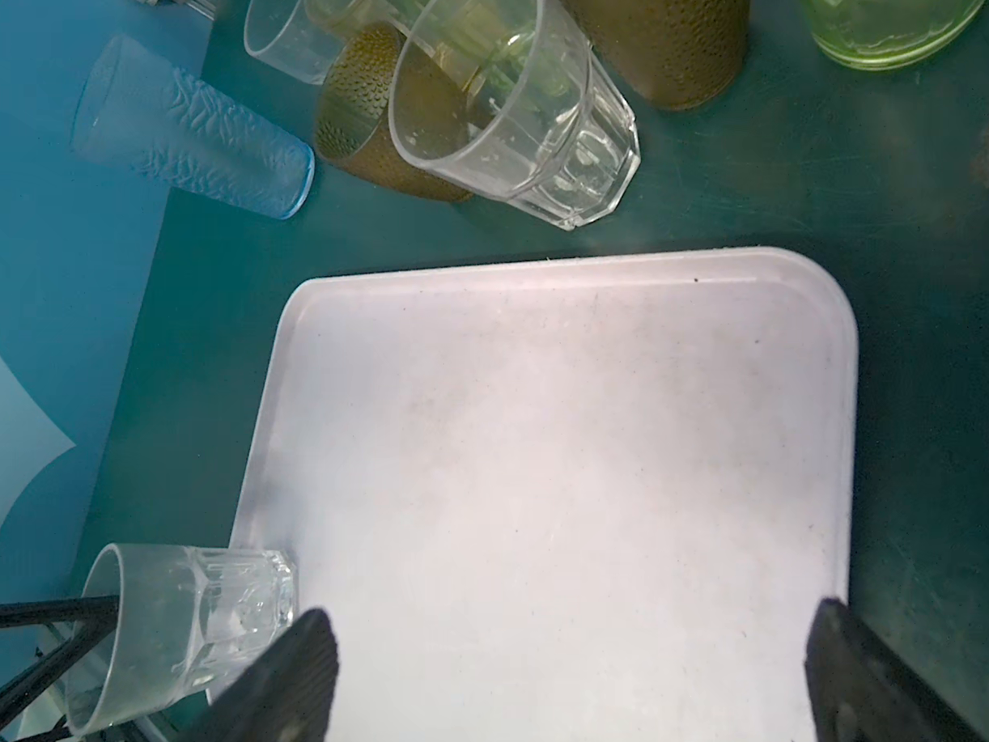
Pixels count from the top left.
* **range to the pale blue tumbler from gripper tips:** 16 in
